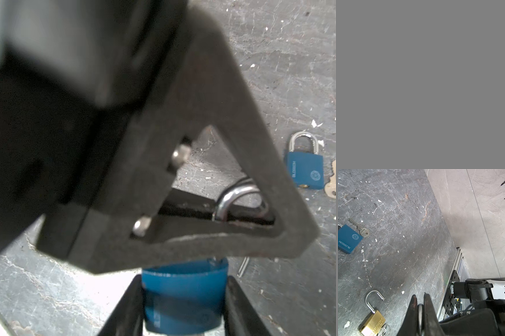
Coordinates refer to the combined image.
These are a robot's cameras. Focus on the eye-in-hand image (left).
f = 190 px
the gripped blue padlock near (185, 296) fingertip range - 0.6 inches
